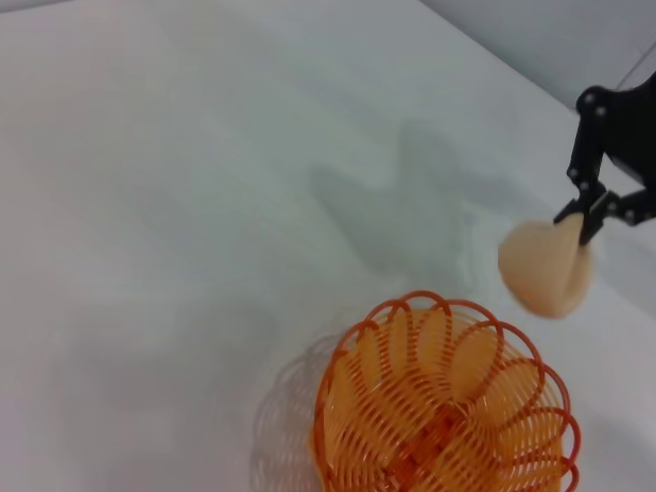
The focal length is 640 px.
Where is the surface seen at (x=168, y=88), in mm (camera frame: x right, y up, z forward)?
(-116, 115, 472)

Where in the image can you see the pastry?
[542, 267]

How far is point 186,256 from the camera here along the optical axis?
37.2cm

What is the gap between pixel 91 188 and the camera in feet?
1.230

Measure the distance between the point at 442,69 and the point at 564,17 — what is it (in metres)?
0.184

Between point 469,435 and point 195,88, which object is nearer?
point 469,435

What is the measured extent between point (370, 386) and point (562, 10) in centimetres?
62.0

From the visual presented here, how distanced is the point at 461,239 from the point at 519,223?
0.082 meters

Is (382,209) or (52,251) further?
(382,209)

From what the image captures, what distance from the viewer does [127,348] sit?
0.316 m

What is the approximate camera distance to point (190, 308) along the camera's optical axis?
348mm

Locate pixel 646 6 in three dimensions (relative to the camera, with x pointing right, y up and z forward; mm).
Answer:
(355, 267, 731)

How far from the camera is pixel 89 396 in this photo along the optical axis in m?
0.291

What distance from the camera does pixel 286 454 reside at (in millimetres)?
316

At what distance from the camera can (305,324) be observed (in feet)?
1.238

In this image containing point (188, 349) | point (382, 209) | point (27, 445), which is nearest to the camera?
point (27, 445)

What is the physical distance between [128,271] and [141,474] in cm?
11.2

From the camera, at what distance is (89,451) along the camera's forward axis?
0.275m
